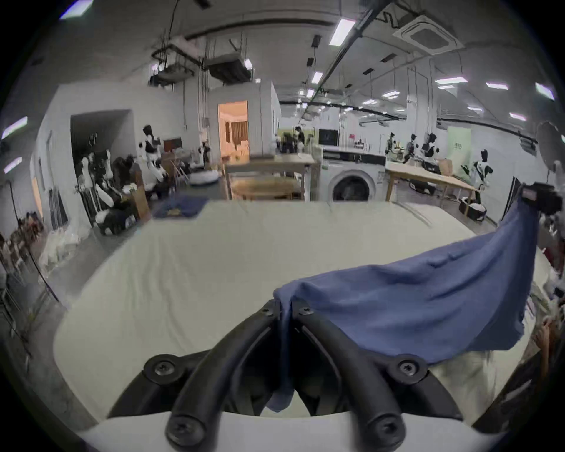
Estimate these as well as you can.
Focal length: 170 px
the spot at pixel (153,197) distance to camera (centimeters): 276
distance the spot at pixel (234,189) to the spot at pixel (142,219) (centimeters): 178
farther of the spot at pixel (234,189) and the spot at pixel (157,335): spot at pixel (234,189)
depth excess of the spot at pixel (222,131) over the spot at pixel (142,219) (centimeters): 337
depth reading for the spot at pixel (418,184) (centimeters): 319
